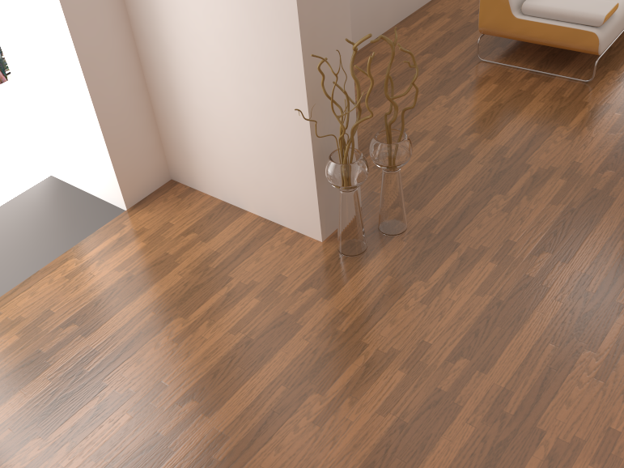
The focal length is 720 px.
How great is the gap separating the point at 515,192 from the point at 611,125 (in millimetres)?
899

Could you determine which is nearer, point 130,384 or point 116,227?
point 130,384

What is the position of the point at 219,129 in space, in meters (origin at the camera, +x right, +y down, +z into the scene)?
(-0.47, -0.53, 3.68)

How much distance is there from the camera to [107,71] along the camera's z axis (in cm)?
363

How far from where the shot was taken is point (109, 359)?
316 centimetres

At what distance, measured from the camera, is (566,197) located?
3757 millimetres

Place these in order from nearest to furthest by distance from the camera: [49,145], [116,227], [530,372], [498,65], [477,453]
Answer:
[477,453] → [530,372] → [116,227] → [49,145] → [498,65]

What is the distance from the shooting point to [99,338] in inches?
129

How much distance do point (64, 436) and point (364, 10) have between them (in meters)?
3.69

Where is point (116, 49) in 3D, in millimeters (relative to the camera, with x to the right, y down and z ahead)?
(-983, -926, 3639)

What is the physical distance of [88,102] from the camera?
3642 millimetres

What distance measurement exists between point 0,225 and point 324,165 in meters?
2.09

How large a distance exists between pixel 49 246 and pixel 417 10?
3.39 meters

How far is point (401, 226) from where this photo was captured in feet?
11.9

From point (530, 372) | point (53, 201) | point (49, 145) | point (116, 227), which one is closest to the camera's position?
point (530, 372)

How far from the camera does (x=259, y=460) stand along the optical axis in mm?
2678

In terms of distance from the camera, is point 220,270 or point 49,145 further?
point 49,145

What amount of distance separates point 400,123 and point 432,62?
2.77 ft

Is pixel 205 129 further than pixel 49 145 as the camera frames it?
No

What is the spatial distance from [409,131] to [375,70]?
859 millimetres

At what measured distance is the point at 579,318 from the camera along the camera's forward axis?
10.1ft

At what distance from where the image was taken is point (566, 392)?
9.18ft

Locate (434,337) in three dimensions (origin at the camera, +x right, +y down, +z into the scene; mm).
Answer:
(526, 445, 3084)
